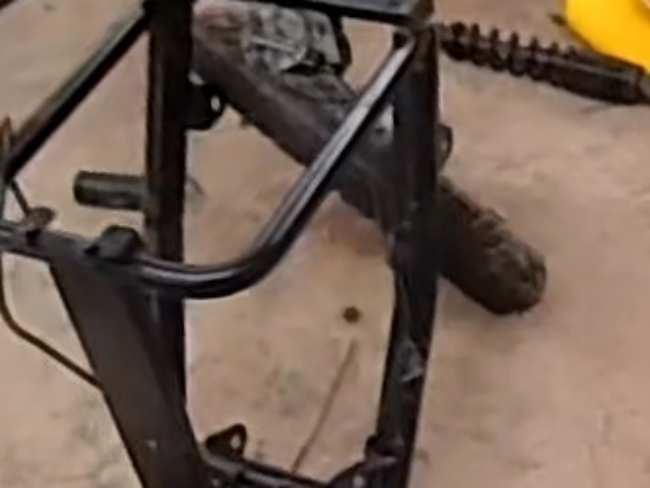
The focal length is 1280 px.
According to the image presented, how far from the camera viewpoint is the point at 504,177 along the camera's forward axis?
1.296 m

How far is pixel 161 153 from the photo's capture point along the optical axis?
96.3 cm

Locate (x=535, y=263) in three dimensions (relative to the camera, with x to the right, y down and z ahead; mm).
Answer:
(170, 16, 1026)

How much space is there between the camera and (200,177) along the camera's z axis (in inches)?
52.07

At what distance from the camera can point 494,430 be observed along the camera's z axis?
1091 mm

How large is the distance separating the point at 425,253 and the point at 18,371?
496 mm

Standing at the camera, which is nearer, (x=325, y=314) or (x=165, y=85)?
(x=165, y=85)

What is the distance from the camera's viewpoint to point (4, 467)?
113.5 centimetres

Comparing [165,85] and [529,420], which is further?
[529,420]

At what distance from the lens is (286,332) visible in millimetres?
1219

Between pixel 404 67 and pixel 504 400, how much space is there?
0.395 meters

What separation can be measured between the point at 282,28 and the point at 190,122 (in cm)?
12.0

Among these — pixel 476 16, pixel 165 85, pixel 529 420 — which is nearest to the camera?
pixel 165 85

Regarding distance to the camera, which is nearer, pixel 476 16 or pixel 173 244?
pixel 173 244

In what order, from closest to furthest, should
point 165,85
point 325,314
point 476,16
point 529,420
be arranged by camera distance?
point 165,85, point 529,420, point 325,314, point 476,16

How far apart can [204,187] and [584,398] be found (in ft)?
1.505

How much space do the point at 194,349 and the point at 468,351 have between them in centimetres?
25.7

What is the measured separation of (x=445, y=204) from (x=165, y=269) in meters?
0.283

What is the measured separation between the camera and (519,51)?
1.396m

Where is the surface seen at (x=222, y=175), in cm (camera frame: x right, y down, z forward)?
(-10.5, -7.0, 133.4)

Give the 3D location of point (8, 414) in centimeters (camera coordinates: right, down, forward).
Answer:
(-28.5, 15.5, 117.9)

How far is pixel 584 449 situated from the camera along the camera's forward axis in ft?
3.481

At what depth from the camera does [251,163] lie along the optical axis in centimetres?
134.1
